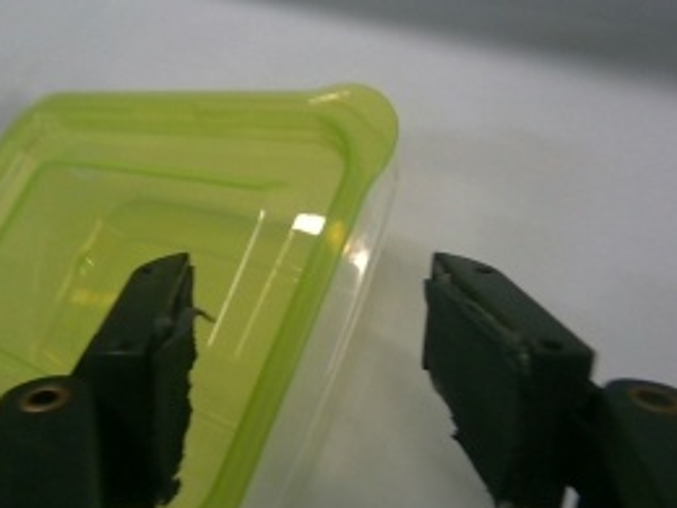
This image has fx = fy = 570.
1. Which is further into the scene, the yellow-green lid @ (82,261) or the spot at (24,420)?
The yellow-green lid @ (82,261) is more distant.
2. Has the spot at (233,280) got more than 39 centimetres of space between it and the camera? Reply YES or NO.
NO
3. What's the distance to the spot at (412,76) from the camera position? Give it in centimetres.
The depth is 19.6 centimetres.
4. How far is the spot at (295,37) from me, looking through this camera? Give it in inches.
About 9.0 inches from the camera.
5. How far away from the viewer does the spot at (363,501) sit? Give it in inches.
The camera is 5.5 inches from the spot at (363,501).
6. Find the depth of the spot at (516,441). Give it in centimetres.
Around 7.6 centimetres.
